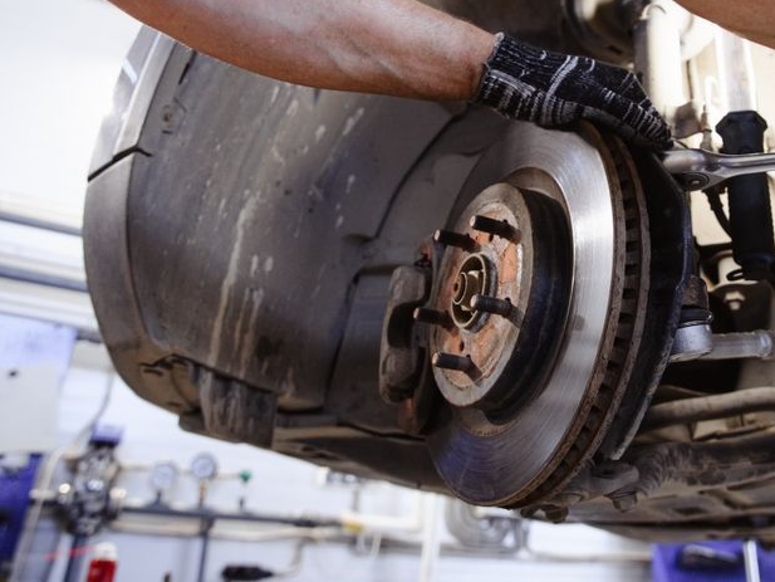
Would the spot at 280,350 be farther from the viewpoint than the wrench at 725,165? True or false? True.
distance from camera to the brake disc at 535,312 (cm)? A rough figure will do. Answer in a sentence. In camera coordinates, the brake disc at 535,312 has a depth of 86cm.
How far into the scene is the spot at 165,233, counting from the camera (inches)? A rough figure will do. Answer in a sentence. From the viewpoint of this photo, the spot at 165,233 is 40in away.
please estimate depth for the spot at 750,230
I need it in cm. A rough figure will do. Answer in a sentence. The distance from the camera to the spot at 750,230 is 95cm.
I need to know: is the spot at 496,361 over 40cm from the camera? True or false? True.
